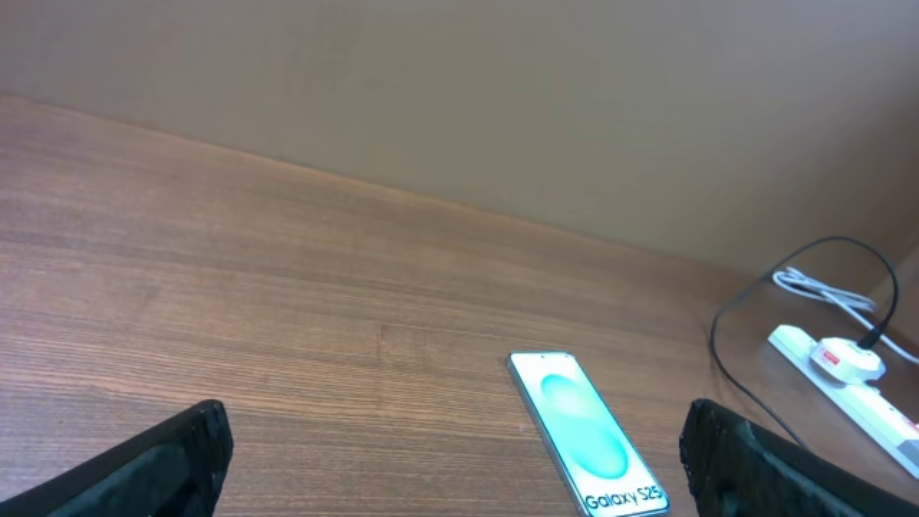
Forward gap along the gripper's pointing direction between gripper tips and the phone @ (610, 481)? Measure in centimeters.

14.2 centimeters

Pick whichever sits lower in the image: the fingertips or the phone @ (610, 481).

the phone @ (610, 481)

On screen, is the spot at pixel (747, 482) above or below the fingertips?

below

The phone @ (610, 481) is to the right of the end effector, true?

yes

